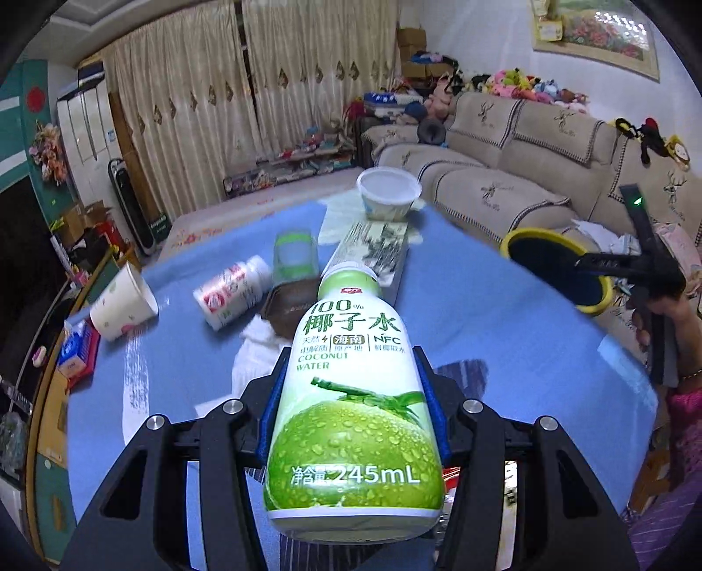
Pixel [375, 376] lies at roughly 8.4 cm from the camera.
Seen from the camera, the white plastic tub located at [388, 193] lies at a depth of 38.1 cm.
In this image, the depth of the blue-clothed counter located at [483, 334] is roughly 22.7 cm.
